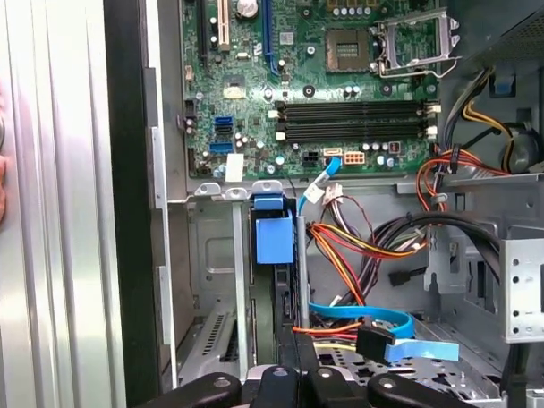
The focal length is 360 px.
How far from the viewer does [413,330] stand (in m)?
0.186

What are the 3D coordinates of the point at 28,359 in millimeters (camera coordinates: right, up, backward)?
(-257, -163, -364)

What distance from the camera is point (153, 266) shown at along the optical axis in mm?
191

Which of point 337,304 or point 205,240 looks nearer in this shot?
point 337,304

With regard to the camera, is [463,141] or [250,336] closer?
[250,336]

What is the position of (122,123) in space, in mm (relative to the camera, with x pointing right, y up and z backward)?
(-79, 42, -187)

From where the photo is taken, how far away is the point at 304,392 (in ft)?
0.377

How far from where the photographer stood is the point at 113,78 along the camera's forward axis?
0.610 ft

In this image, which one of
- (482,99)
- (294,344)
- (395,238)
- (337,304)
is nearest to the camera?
(294,344)

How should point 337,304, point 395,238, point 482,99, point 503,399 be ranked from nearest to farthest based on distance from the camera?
point 503,399, point 337,304, point 395,238, point 482,99

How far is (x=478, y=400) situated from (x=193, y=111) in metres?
0.314

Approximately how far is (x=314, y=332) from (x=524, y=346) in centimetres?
13.5

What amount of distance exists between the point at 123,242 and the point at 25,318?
0.270m

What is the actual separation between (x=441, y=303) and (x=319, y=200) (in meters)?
0.159

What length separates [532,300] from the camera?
202 millimetres

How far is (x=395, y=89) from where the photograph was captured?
344 mm

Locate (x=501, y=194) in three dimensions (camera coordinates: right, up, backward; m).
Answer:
(0.165, 0.007, -0.253)

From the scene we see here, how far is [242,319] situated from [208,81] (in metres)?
0.233

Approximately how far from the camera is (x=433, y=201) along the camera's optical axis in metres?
0.327

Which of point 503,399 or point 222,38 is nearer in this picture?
point 503,399

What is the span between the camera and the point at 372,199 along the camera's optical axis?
35.6 centimetres

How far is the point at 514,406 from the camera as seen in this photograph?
0.198 metres

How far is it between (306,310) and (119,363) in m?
0.259
